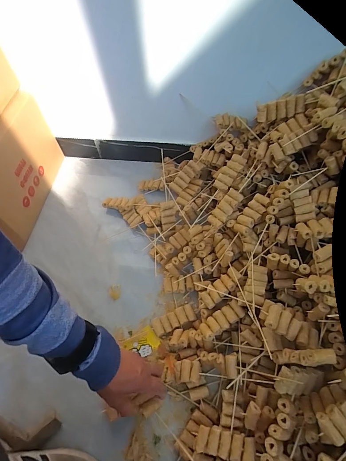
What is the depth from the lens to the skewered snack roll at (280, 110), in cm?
57.5
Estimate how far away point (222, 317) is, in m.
0.512
